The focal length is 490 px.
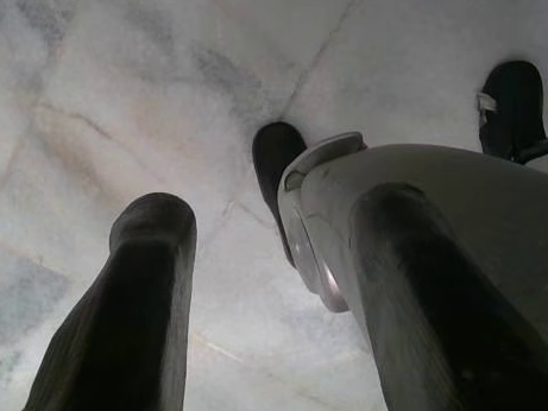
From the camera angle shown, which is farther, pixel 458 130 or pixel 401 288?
pixel 458 130

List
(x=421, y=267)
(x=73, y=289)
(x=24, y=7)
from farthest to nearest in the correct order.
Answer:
(x=73, y=289)
(x=24, y=7)
(x=421, y=267)

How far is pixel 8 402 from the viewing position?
0.630m

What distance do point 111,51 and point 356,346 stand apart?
0.473m

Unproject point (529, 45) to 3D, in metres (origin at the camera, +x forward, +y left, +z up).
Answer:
(0.568, -0.292, 0.184)

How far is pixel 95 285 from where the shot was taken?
0.229 feet

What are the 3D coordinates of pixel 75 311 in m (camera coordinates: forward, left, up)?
(0.067, 0.028, -0.015)

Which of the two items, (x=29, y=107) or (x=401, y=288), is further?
(x=29, y=107)

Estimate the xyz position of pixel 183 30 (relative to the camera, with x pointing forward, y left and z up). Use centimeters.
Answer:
(54.0, 10.3, 20.1)

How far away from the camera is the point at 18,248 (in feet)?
1.925

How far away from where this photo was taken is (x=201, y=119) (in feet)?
1.850

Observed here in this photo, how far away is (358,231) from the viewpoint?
0.099 m

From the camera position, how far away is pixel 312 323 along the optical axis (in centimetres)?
62.8

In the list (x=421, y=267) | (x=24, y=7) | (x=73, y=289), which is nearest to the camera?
(x=421, y=267)

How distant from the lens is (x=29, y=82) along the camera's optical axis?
54.2 centimetres

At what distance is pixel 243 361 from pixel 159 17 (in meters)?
0.439

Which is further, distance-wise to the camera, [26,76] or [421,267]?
[26,76]

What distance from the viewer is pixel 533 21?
562mm

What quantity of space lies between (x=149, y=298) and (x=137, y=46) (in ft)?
1.744

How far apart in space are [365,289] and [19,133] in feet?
1.874

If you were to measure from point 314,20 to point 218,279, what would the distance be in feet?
1.086

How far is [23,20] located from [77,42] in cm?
6.6

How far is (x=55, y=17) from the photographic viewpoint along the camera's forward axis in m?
0.527
